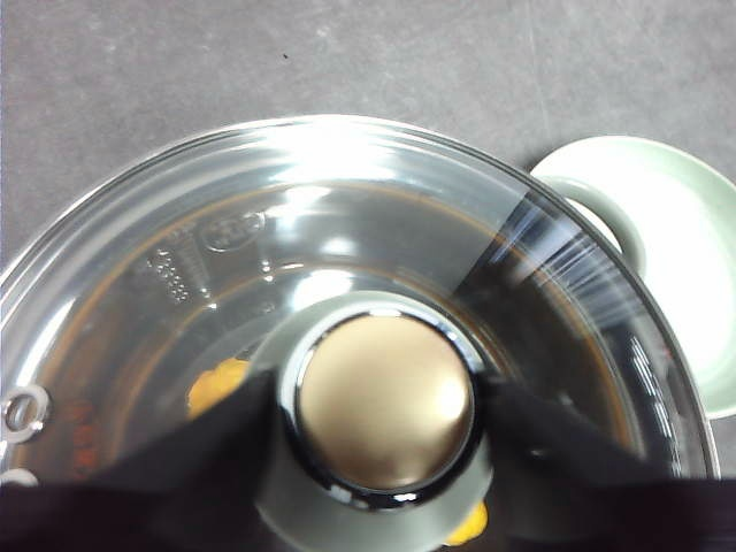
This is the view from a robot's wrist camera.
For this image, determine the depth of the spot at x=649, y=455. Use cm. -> 19.1 cm
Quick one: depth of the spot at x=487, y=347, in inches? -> 9.3 in
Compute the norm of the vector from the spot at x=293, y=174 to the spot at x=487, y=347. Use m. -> 0.114 m
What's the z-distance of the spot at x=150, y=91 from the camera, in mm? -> 374 mm
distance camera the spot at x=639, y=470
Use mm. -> 81 mm
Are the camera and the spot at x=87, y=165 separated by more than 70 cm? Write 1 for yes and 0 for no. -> 0
